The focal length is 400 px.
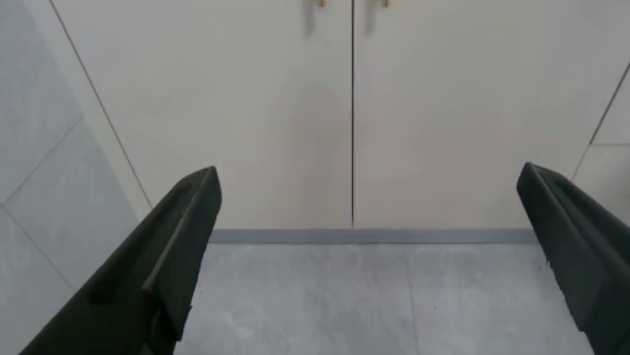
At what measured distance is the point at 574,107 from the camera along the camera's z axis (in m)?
0.651

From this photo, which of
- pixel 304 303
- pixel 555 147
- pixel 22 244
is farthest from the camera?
pixel 304 303

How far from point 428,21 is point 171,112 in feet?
1.440

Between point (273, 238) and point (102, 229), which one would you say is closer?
point (102, 229)

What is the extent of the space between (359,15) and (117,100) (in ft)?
1.370

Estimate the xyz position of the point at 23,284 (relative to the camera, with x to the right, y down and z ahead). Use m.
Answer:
(-0.404, 0.149, 0.572)

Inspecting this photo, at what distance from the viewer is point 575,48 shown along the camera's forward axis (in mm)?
586

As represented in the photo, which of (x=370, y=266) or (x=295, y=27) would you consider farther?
(x=370, y=266)

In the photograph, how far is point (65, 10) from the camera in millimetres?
595

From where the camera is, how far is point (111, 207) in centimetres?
78.2

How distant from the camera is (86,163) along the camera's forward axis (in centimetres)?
71.1

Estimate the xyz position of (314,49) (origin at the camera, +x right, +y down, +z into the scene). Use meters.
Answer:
(0.000, -0.191, 0.615)

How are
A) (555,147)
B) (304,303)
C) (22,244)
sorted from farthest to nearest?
(304,303)
(555,147)
(22,244)

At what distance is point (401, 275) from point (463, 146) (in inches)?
14.08

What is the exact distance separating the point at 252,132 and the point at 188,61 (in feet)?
0.509

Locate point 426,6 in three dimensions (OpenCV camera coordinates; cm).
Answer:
(15.6, -23.8, 56.2)

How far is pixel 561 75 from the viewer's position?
2.017 ft

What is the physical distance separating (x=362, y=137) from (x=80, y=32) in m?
0.460

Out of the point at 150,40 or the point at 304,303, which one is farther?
the point at 304,303

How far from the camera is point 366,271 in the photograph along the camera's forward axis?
93.7 centimetres

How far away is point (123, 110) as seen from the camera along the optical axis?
700 millimetres

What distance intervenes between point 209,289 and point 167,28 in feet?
1.885

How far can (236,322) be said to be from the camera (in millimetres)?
863
